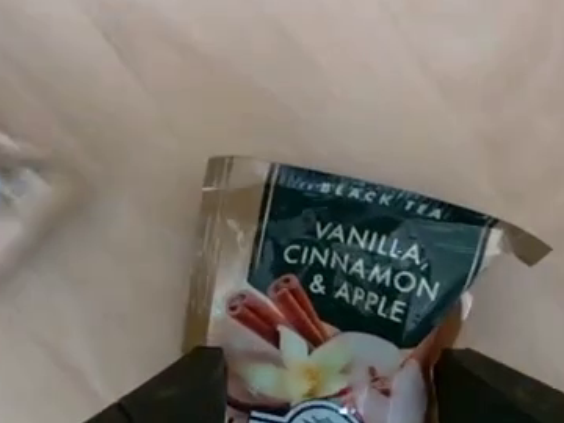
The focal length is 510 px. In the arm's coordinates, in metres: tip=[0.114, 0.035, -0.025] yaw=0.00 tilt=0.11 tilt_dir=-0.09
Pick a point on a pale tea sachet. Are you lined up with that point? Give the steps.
Pale tea sachet: at (348, 309)
Where the gripper would land: (331, 359)
Offset right in the image ≈ 0.000 m
Offset up in the image ≈ 0.017 m
Image right, in the arm's axes = (cos(yaw), sin(yaw)) = (cos(0.00), sin(0.00)) = (1.000, 0.000)
Image up, in the arm's axes = (-sin(yaw), cos(yaw)) = (0.000, 1.000)
Move = offset right × image right + offset up × image up = 0.000 × (1.000, 0.000) + 0.017 × (0.000, 1.000) = (0.000, 0.017) m
Target = tip + move = (0.114, 0.035) + (0.000, 0.017) = (0.114, 0.052) m
Distance to move = √(0.000² + 0.017²) = 0.017 m
Lined up (within 0.02 m)? 0.017 < 0.02, so yes
